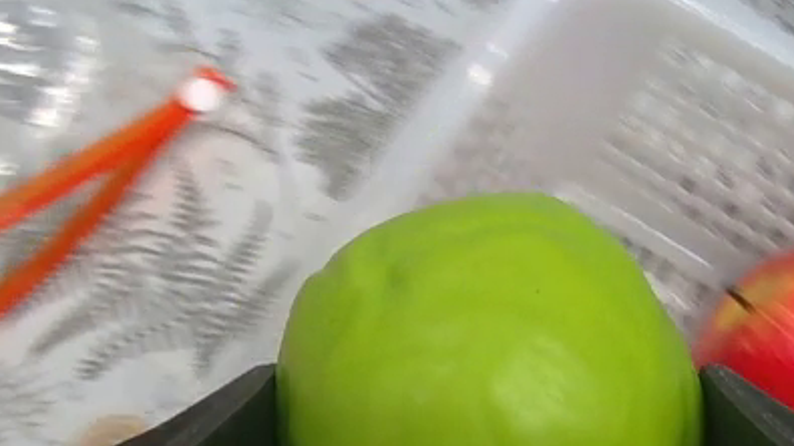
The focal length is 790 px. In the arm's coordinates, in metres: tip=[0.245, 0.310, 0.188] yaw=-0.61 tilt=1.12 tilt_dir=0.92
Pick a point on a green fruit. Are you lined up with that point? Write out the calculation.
Green fruit: pixel (491, 386)
Spot straight below the gripper: (491, 387)
Error right in the image: about -0.002 m
Error up in the image: about -0.004 m
Image right, in the arm's axes = (cos(yaw), sin(yaw)) = (cos(-0.61), sin(-0.61)) = (0.820, -0.573)
Image up, in the arm's axes = (-sin(yaw), cos(yaw)) = (0.573, 0.820)
Move = error right * image right + error up * image up = -0.002 * (0.820, -0.573) + (-0.004) * (0.573, 0.820) = (-0.004, -0.002) m
Target = tip + move = (0.245, 0.310) + (-0.004, -0.002) = (0.241, 0.308) m
Distance to move = sqrt((-0.004)^2 + (-0.002)^2) = 0.004 m
Lined up (within 0.02 m)? 0.004 < 0.02, so yes
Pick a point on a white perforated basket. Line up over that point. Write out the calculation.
White perforated basket: pixel (706, 135)
Spot straight below the gripper: (491, 387)
Error right in the image: about 0.086 m
Error up in the image: about 0.107 m
Image right, in the arm's axes = (cos(yaw), sin(yaw)) = (cos(-0.61), sin(-0.61)) = (0.820, -0.573)
Image up, in the arm's axes = (-sin(yaw), cos(yaw)) = (0.573, 0.820)
Move = error right * image right + error up * image up = 0.086 * (0.820, -0.573) + 0.107 * (0.573, 0.820) = (0.132, 0.038) m
Target = tip + move = (0.245, 0.310) + (0.132, 0.038) = (0.377, 0.348) m
Distance to move = sqrt(0.132^2 + 0.038^2) = 0.137 m
Lined up before the move (within 0.02 m)? 0.137 >= 0.02, so no
